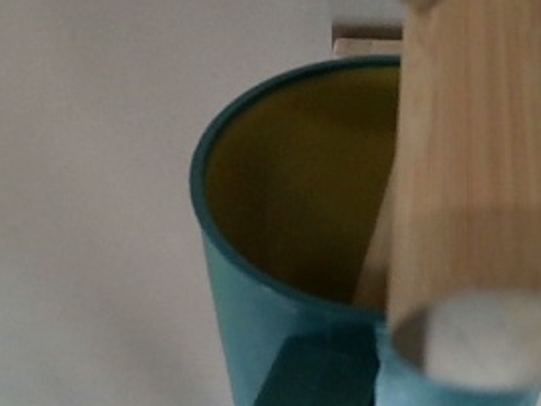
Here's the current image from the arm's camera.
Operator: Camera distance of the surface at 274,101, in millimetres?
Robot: Approximately 173mm.
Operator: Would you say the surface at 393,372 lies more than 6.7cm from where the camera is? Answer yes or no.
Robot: yes
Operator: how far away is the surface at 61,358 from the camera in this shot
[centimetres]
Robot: Estimated at 81.4cm.
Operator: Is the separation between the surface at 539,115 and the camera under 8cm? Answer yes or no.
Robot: no
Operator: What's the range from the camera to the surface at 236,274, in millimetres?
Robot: About 139mm from the camera.
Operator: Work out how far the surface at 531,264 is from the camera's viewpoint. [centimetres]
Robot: Roughly 9.7cm.
